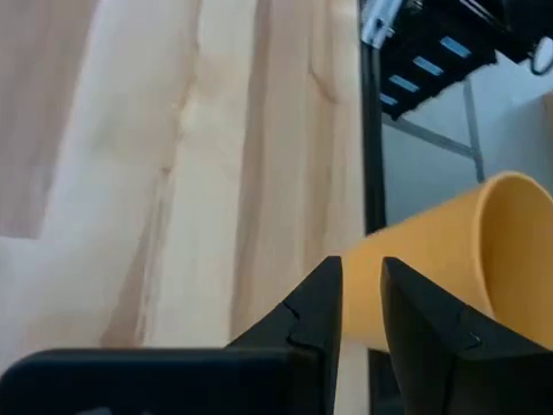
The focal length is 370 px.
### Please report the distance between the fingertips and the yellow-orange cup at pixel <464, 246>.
around 4.8 cm

